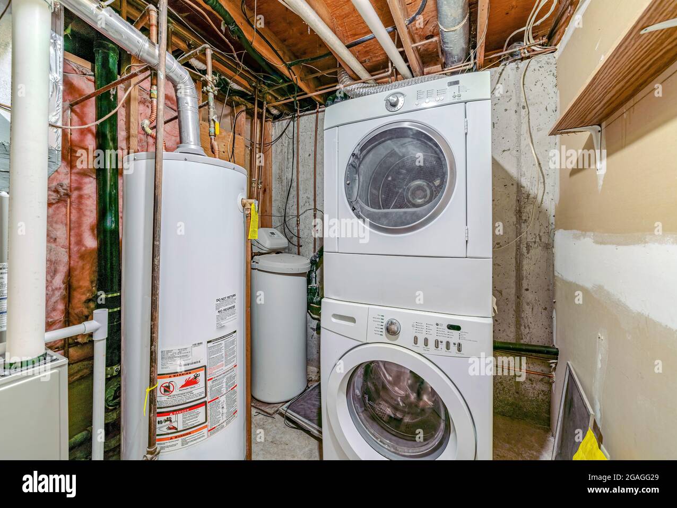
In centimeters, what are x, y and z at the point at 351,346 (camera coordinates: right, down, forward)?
(6, 43, 123)

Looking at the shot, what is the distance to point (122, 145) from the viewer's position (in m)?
1.46

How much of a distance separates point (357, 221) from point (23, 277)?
1.09m

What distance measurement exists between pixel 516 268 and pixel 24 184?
222cm

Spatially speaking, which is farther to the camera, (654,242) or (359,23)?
(359,23)

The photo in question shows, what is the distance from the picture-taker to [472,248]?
41.8 inches

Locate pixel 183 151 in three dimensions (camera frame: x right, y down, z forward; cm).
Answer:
(-61, -41, 107)

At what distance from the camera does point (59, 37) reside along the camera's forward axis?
93 centimetres

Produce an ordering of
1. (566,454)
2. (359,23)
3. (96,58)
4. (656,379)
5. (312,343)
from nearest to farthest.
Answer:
(656,379)
(566,454)
(96,58)
(359,23)
(312,343)

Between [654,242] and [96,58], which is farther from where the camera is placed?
[96,58]

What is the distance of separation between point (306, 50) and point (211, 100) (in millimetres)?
1028

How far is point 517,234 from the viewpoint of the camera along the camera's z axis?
1725 millimetres

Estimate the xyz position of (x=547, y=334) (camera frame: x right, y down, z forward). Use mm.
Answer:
(1303, 505, 1666)

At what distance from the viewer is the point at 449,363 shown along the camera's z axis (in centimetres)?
106

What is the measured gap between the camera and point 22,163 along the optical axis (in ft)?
2.19

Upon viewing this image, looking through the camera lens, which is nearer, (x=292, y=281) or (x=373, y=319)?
(x=373, y=319)

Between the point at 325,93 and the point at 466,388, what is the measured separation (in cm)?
226

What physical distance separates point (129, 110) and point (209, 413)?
156 cm

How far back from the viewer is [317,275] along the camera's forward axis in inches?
83.8

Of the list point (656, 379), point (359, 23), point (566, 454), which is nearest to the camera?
point (656, 379)

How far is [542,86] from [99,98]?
242cm

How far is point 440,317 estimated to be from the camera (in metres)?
1.09

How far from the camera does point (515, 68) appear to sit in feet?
5.62
